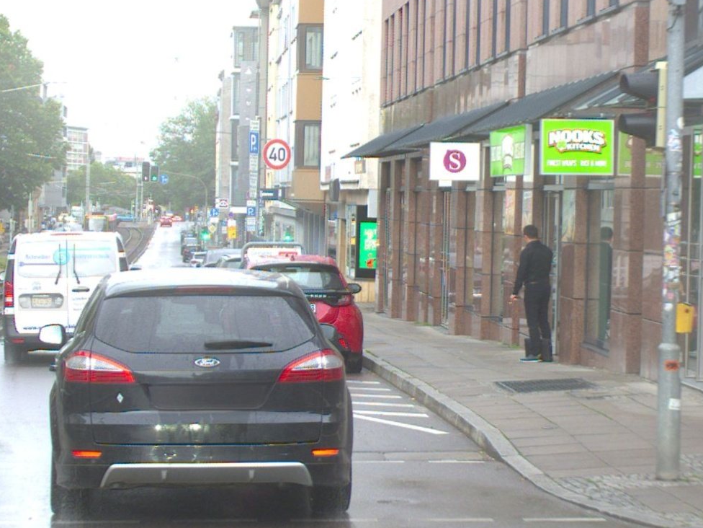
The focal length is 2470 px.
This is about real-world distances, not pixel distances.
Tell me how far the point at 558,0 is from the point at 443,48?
16518mm

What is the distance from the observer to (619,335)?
29.9 meters

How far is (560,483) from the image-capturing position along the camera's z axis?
55.1 feet

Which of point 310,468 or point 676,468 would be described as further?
point 676,468

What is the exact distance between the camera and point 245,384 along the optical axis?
44.6ft

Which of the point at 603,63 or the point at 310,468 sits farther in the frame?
the point at 603,63

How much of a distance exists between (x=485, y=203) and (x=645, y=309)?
15924mm

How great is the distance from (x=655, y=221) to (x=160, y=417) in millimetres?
13344

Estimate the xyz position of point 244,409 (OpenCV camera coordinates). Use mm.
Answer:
(-589, 795, 13622)

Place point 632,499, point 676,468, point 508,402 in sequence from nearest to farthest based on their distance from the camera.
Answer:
point 632,499, point 676,468, point 508,402

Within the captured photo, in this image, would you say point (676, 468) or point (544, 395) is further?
point (544, 395)

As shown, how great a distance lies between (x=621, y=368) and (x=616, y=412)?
6.20 m

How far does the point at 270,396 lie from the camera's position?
1366cm

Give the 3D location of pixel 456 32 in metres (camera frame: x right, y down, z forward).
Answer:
(2.01, -4.42, 47.54)

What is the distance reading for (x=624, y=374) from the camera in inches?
998

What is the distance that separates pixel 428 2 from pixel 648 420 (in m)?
33.7

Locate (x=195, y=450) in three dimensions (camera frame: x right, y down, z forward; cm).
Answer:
(-86, 102, 1364)

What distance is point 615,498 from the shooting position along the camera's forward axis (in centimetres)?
1562

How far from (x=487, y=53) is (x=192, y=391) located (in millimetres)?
29137

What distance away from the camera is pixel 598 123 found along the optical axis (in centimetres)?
2707

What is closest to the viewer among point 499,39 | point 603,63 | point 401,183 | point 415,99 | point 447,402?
point 447,402

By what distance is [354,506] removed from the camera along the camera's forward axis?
46.3 feet

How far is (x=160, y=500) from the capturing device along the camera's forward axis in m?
13.7
